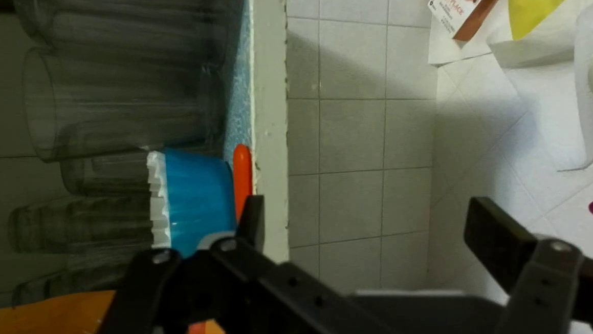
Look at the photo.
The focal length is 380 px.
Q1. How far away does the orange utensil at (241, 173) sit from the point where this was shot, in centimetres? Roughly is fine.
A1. 23 cm

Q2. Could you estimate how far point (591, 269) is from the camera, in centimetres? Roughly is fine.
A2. 11 cm

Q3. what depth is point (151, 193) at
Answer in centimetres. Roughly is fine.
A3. 34 cm

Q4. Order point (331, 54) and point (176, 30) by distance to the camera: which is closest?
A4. Point (176, 30)

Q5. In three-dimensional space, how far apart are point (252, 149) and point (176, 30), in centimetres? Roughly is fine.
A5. 15 cm

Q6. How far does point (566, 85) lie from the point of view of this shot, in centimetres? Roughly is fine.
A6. 40 cm

